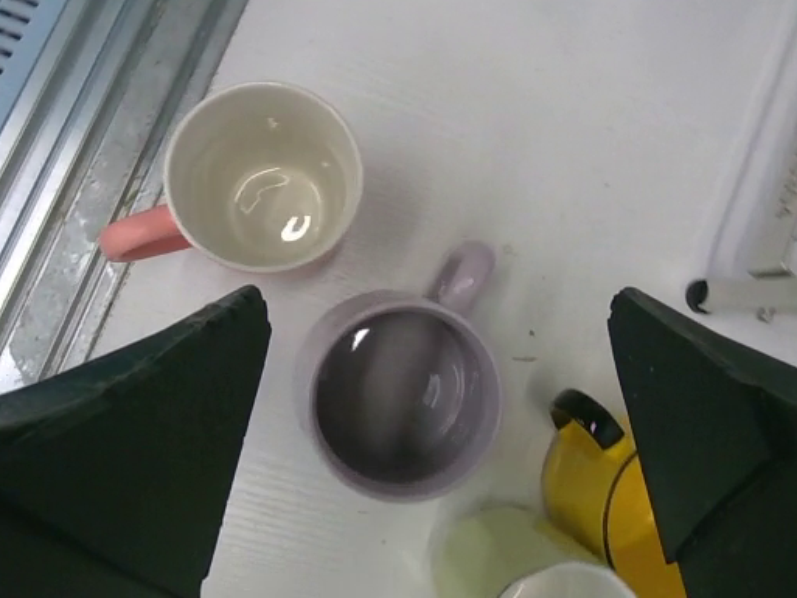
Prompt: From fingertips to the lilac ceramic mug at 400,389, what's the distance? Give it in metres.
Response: 0.213 m, roughly.

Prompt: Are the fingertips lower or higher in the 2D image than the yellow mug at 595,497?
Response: In the 2D image, the fingertips appear higher than the yellow mug at 595,497.

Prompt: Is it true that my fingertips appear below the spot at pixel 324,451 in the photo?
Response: No.

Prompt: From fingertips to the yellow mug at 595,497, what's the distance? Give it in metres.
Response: 0.195 m, roughly.

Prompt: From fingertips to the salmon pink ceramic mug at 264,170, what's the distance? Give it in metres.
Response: 0.227 m, roughly.

